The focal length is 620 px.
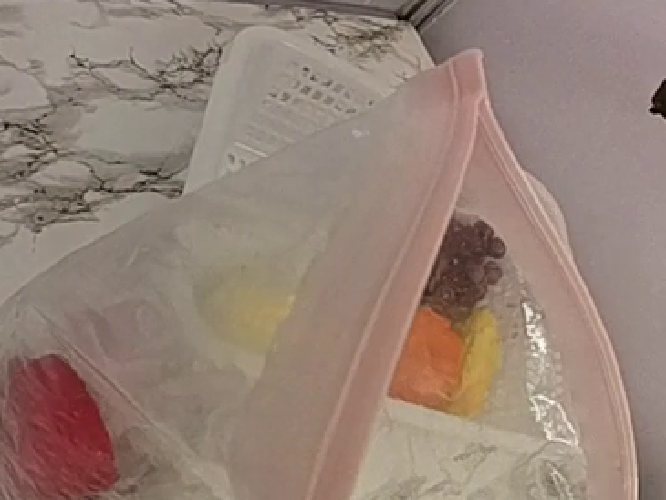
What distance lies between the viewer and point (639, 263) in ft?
2.114

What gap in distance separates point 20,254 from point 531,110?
0.595 metres

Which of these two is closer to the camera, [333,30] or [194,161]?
[194,161]

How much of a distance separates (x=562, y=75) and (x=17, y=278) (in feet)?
2.018

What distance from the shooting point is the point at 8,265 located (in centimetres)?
35.8

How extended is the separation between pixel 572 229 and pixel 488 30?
0.272 m

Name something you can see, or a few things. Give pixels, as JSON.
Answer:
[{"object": "zipper", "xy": [391, 302]}]

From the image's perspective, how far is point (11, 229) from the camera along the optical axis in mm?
370

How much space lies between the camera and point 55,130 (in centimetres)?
41.9

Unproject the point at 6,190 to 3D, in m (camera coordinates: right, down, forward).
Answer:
(-0.221, -0.043, 0.378)

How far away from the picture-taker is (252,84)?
45.4 cm

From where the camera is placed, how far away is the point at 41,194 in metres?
0.392

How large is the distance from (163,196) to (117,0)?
207 millimetres

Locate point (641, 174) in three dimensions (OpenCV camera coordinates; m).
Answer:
(0.344, -0.087, 0.628)

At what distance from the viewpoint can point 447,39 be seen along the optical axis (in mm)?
788

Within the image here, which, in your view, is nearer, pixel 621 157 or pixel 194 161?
pixel 194 161

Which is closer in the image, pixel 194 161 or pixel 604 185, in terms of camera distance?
pixel 194 161

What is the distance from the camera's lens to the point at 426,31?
31.68 inches
